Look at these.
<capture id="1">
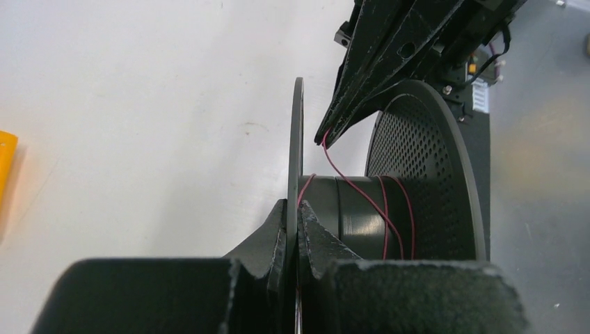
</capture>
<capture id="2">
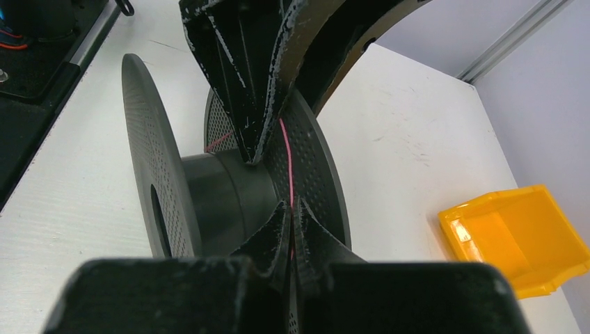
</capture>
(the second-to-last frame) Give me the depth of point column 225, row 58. 0.468 metres
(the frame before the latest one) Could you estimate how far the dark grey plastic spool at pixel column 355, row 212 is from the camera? 0.165 metres
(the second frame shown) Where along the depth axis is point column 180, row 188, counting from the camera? 0.110 metres
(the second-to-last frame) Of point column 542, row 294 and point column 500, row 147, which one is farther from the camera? point column 500, row 147
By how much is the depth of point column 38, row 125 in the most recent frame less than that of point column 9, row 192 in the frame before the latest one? 0.068 metres
